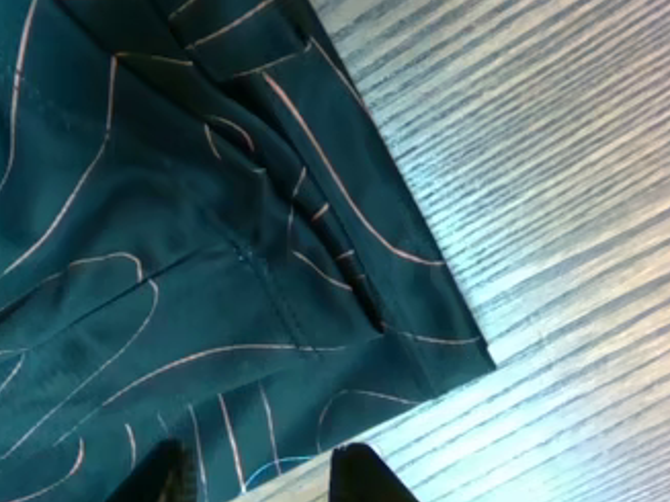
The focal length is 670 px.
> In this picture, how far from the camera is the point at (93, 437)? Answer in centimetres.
19 centimetres.
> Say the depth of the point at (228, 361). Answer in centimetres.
17 centimetres.
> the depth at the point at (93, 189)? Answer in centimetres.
14 centimetres.
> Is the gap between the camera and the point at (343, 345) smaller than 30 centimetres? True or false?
True.
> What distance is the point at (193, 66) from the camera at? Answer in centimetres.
12 centimetres.
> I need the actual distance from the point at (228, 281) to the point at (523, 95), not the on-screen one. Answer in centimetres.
8 centimetres.
